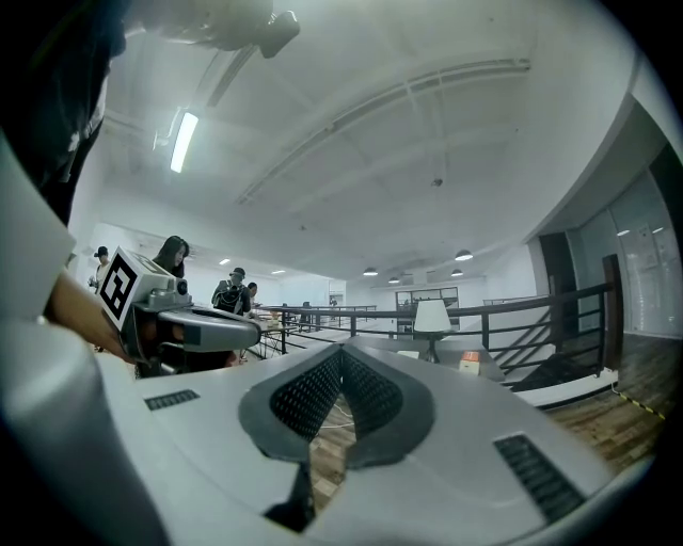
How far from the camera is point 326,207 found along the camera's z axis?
3.874m

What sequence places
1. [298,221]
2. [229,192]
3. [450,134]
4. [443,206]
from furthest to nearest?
[298,221] > [443,206] > [229,192] > [450,134]

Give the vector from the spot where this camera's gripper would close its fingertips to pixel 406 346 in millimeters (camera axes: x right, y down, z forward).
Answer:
(533, 594, 1125)

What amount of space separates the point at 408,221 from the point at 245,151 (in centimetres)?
414.9

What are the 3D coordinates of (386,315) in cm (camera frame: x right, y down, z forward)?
(48.1, 51.1, 171.7)

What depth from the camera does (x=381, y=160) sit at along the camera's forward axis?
2.638 m

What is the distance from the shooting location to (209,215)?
3.378 metres

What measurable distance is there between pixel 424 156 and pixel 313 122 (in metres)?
2.003

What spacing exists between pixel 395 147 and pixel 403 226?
99.48 inches

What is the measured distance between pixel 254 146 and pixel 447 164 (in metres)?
3.509

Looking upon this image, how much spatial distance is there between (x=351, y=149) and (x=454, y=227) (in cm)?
393.2

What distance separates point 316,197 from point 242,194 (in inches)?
65.86

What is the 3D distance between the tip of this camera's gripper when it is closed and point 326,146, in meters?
3.119

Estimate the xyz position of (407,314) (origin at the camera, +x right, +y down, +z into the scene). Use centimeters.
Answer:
(67.2, 47.6, 160.6)

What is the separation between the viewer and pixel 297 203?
12.062ft

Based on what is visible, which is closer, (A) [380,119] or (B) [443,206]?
(A) [380,119]

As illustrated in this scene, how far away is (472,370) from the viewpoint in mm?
541

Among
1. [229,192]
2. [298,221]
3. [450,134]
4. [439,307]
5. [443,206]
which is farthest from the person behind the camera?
[298,221]

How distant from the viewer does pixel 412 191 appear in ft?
10.826

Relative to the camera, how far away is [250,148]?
6.882ft

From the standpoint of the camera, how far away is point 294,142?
82.27 inches

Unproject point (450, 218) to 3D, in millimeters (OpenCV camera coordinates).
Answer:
(3078, -1453, 4032)

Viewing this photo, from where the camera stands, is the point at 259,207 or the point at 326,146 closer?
the point at 326,146

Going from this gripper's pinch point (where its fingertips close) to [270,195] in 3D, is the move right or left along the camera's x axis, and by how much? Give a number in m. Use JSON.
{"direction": "left", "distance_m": 1.654}

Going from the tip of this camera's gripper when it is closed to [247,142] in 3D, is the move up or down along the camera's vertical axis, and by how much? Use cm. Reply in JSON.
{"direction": "up", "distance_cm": 207.9}

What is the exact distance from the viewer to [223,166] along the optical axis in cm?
231.4

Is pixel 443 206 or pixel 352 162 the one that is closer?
pixel 352 162
